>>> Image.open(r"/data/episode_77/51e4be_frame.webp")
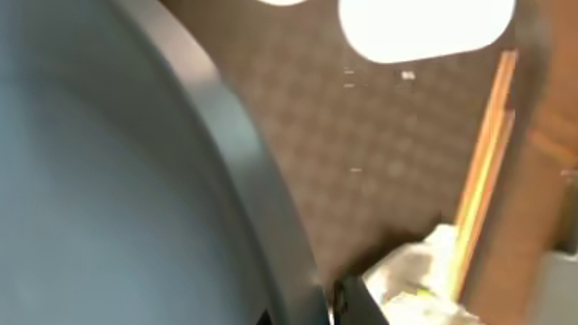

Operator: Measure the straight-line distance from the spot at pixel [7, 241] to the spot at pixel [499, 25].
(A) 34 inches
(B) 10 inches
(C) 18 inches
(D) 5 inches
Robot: B
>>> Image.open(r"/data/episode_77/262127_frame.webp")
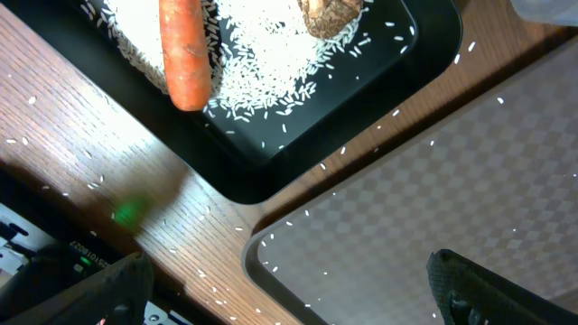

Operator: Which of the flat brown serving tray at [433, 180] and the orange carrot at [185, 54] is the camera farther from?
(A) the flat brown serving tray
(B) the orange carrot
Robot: A
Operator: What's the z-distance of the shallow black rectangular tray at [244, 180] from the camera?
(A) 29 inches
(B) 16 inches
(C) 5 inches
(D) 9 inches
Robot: D
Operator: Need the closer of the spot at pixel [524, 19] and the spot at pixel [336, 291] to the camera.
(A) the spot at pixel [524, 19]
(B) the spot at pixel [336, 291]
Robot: A
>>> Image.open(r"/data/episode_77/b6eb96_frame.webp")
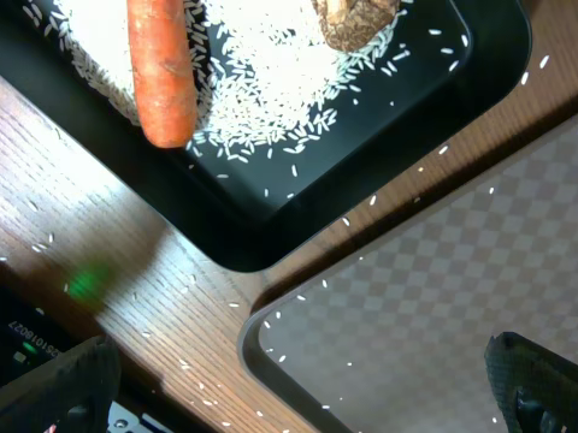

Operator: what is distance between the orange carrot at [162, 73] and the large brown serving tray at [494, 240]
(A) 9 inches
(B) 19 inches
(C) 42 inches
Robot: A
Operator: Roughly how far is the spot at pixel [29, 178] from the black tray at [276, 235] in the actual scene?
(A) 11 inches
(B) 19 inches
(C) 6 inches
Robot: C
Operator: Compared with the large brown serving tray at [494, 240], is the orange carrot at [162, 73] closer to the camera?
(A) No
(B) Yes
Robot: B
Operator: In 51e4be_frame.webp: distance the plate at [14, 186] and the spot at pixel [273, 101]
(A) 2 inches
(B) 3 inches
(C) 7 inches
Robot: C
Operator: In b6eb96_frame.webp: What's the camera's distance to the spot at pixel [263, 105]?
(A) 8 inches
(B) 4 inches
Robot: A
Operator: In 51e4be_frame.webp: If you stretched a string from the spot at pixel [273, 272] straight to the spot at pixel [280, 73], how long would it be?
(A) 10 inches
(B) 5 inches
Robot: A
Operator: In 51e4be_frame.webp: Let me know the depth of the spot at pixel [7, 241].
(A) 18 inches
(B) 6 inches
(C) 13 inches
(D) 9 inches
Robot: B
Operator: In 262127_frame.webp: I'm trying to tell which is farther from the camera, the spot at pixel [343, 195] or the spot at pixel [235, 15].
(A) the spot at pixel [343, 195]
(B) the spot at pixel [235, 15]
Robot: A
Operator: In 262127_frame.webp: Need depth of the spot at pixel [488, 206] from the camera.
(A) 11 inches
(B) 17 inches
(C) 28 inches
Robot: A
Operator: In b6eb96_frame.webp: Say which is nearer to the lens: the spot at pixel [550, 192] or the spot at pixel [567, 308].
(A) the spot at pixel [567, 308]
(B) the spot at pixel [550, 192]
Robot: B
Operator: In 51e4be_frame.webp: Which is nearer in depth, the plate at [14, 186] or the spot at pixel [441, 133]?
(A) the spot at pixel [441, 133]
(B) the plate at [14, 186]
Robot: B
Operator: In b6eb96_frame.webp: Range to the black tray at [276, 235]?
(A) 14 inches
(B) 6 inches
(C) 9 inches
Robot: C
